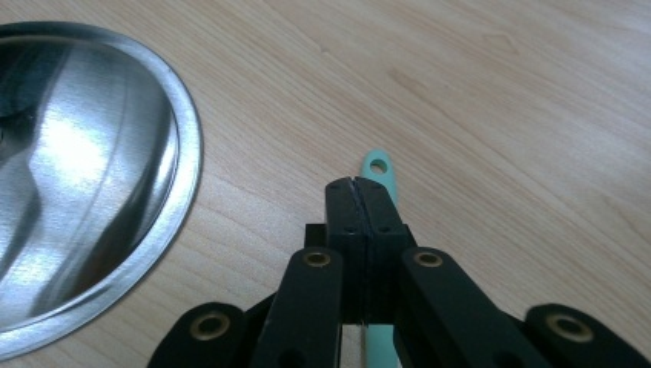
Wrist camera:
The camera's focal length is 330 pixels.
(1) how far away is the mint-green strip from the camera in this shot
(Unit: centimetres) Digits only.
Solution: 14.9
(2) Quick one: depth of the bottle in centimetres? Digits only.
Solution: no bottle in this image
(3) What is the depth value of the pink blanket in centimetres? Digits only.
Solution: not visible
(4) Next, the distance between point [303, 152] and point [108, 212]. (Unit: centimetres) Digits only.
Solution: 8.2
